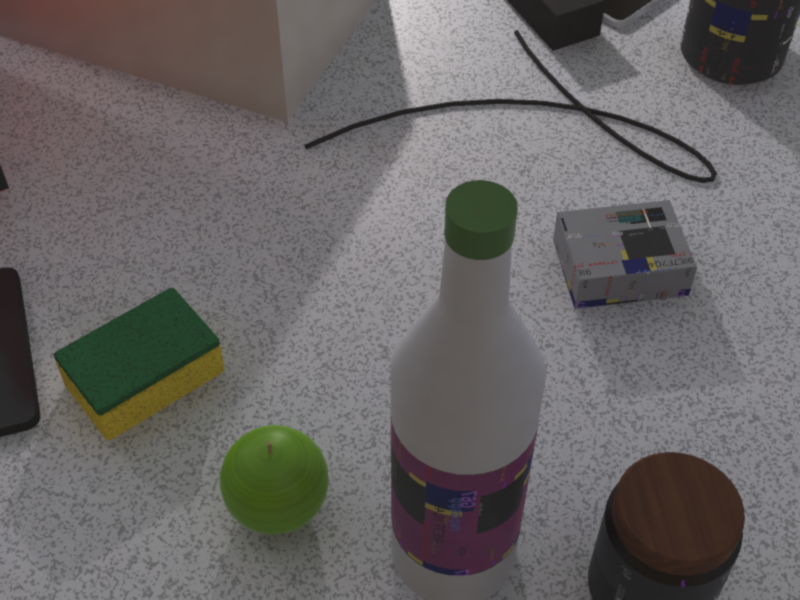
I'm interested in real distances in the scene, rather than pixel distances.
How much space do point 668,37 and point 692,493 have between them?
52.8cm

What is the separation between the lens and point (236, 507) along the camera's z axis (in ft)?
2.282

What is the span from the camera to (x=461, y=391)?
1.784ft

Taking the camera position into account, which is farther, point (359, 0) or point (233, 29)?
point (359, 0)

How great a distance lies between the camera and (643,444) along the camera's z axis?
0.770 m

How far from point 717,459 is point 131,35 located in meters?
0.567

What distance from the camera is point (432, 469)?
58.6 centimetres

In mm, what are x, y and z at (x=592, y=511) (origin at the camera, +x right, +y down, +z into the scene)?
(120, 132, 739)

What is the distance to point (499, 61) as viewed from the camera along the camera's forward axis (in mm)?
1013

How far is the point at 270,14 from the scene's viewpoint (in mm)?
884

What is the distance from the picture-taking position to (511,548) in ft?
2.216

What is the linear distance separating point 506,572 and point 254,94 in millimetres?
454

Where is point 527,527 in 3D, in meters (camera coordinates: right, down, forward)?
(0.079, 0.141, 0.731)

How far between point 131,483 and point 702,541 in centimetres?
35.4

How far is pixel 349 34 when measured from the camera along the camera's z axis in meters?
1.032

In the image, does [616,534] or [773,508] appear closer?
[616,534]

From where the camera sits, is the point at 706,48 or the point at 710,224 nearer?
the point at 710,224
